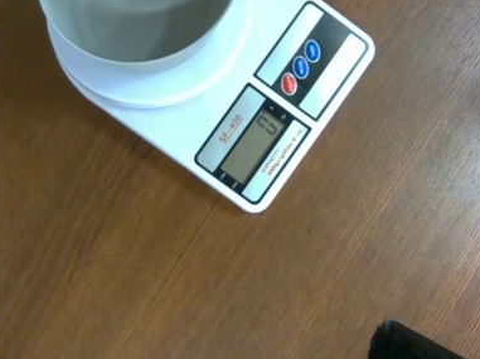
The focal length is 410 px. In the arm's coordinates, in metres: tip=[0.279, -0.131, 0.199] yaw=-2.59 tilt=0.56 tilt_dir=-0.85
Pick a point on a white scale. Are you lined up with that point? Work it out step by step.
White scale: pixel (231, 111)
Going straight down, the gripper lands at: (214, 267)
Offset right in the image ≈ 0.012 m
Offset up in the image ≈ 0.110 m
Image right, in the arm's axes = (cos(yaw), sin(yaw)) = (cos(-2.59), sin(-2.59)) = (-0.852, -0.524)
Image up, in the arm's axes = (-sin(yaw), cos(yaw)) = (0.524, -0.852)
Move = offset right · image right + offset up · image up = 0.012 · (-0.852, -0.524) + 0.110 · (0.524, -0.852) = (0.047, -0.100) m
New position = tip + move = (0.279, -0.131) + (0.047, -0.100) = (0.326, -0.231) m
Distance to move = √(0.047² + (-0.100)²) = 0.110 m
Lined up (within 0.02 m)? 0.110 ≥ 0.02, so no
